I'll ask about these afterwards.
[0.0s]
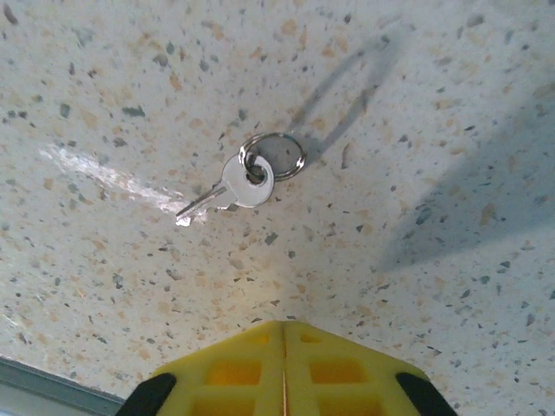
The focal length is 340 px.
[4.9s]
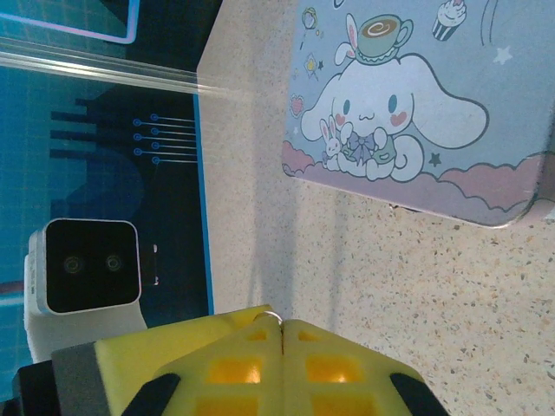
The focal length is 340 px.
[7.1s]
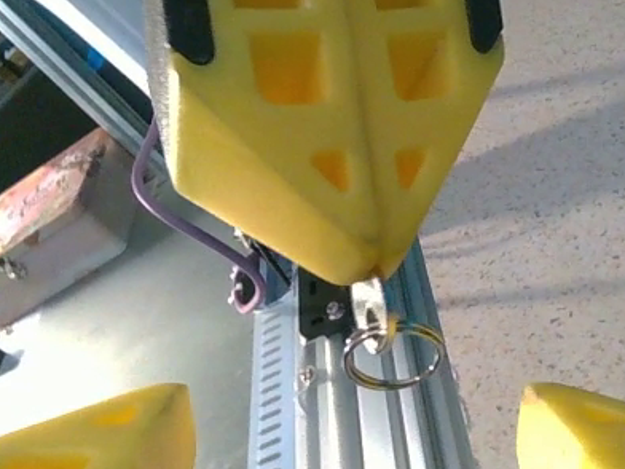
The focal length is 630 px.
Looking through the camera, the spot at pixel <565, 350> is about 35.2 centimetres away.
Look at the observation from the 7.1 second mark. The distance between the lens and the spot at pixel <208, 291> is 61.1 centimetres.
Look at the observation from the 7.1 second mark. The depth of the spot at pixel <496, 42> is 9.3 centimetres.
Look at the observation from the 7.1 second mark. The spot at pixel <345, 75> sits 8.5 centimetres from the camera.
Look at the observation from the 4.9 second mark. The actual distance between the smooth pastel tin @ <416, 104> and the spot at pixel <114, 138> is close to 76.3 centimetres.
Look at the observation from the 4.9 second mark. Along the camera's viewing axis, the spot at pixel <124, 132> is 77.8 centimetres out.
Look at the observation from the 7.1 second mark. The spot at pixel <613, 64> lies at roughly 47.2 centimetres from the camera.
